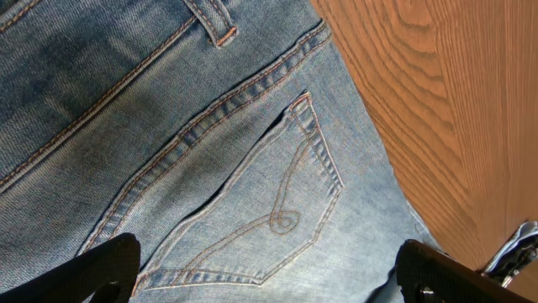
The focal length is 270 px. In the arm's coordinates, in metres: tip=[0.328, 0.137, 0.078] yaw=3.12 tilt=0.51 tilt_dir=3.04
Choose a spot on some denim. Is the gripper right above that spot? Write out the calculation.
Denim: at (189, 137)
Going straight down, the gripper lands at: (196, 147)
Gap right in the picture ≈ -0.003 m
Gap up in the picture ≈ 0.007 m
Picture right, in the arm's axes = (cos(yaw), sin(yaw)) = (cos(3.12), sin(3.12)) = (-1.000, 0.022)
Picture up, in the arm's axes = (-sin(yaw), cos(yaw)) = (-0.022, -1.000)
Move = gap right × picture right + gap up × picture up = -0.003 × (-1.000, 0.022) + 0.007 × (-0.022, -1.000) = (0.003, -0.007) m
New position = tip + move = (0.328, 0.137) + (0.003, -0.007) = (0.331, 0.130) m
Length of the move = √(0.003² + (-0.007)²) = 0.008 m
Lined up (within 0.02 m)? 0.008 < 0.02, so yes
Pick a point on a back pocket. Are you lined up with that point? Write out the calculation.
Back pocket: at (258, 224)
Going straight down, the gripper lands at: (196, 147)
Gap right in the picture ≈ 0.039 m
Gap up in the picture ≈ -0.072 m
Picture right, in the arm's axes = (cos(yaw), sin(yaw)) = (cos(3.12), sin(3.12)) = (-1.000, 0.022)
Picture up, in the arm's axes = (-sin(yaw), cos(yaw)) = (-0.022, -1.000)
Move = gap right × picture right + gap up × picture up = 0.039 × (-1.000, 0.022) + (-0.072) × (-0.022, -1.000) = (-0.037, 0.073) m
New position = tip + move = (0.328, 0.137) + (-0.037, 0.073) = (0.291, 0.210) m
Length of the move = √((-0.037)² + 0.073²) = 0.082 m
Lined up (within 0.02 m)? 0.082 ≥ 0.02, so no
